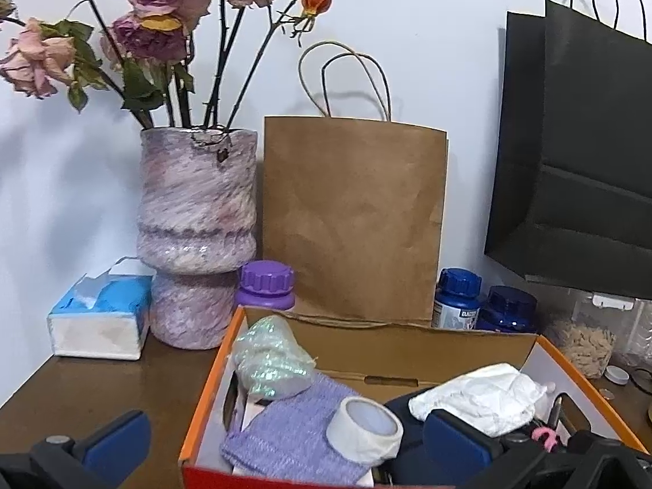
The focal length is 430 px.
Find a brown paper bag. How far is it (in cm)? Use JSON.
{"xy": [352, 192], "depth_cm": 43.8}
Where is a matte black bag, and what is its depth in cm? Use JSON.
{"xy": [598, 138], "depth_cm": 35.4}
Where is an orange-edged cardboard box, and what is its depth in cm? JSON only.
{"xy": [388, 361], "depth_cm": 43.2}
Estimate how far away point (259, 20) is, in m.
0.432
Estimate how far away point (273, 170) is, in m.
0.457
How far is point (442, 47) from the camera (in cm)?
43.0
